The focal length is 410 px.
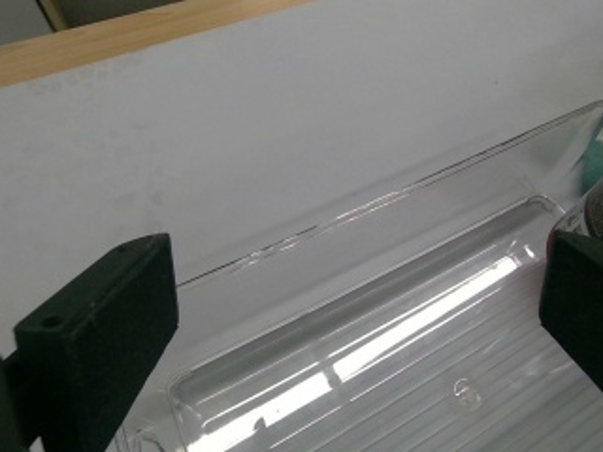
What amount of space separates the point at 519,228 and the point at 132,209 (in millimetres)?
240

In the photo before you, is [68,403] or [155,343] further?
[155,343]

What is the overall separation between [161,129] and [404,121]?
178mm

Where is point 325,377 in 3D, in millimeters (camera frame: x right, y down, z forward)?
(12, 74, 200)

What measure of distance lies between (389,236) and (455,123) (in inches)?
4.58

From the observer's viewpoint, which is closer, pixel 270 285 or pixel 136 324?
pixel 136 324

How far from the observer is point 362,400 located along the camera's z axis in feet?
0.636

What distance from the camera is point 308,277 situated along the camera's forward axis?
9.07 inches

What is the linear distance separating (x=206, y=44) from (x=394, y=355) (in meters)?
0.297

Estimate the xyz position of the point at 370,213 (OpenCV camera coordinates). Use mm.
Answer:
(43, -8, 254)

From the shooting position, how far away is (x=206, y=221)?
25.3 centimetres

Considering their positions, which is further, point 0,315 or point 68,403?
point 0,315

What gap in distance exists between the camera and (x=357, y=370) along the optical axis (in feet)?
0.662

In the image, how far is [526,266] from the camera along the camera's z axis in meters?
0.232

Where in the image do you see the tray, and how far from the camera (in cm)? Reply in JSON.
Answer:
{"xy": [406, 311], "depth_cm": 21.8}

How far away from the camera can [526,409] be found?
0.190 meters

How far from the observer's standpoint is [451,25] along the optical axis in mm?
372

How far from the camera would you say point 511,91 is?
32.0 centimetres
